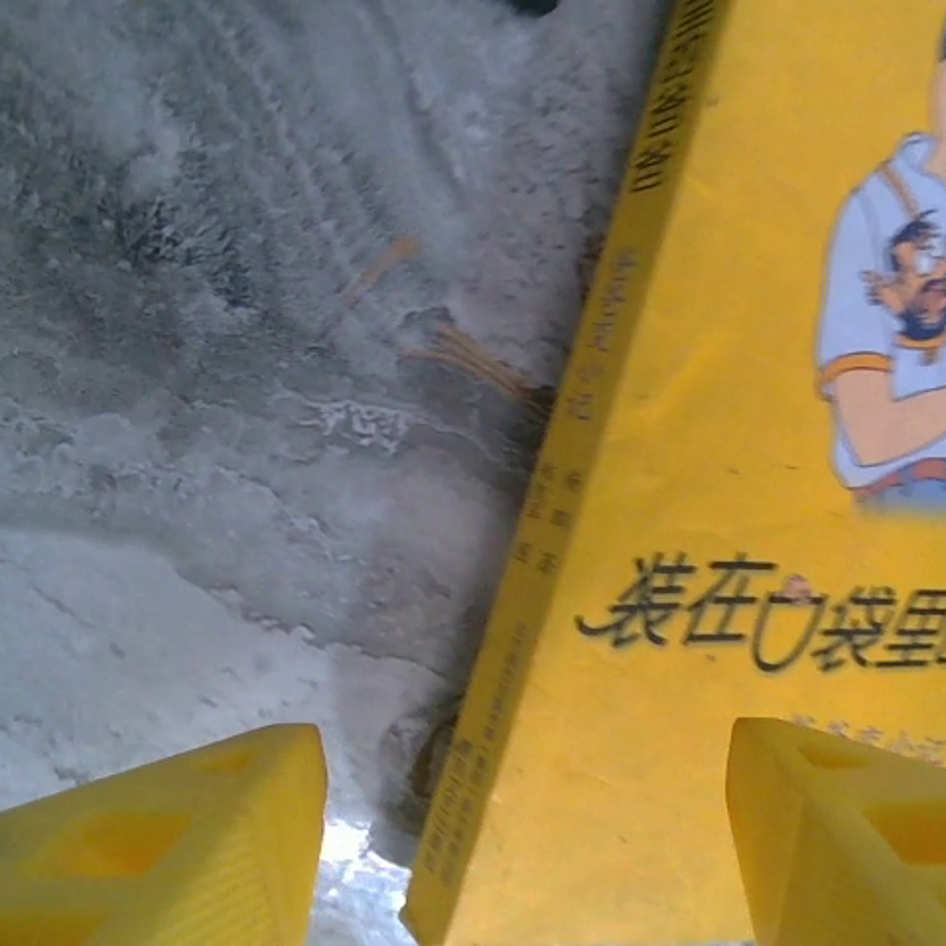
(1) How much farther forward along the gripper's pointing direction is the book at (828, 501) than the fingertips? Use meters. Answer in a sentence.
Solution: Counting only the direction the gripper points, the book at (828, 501) is ahead of the jaw tips by 0.042 m.
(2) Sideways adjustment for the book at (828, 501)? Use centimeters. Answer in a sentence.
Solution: Laterally, the book at (828, 501) lies away from the gripper tips by 4.9 cm right.
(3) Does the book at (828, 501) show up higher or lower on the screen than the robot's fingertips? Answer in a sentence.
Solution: In the frame, the book at (828, 501) appears higher than the robot's fingertips.
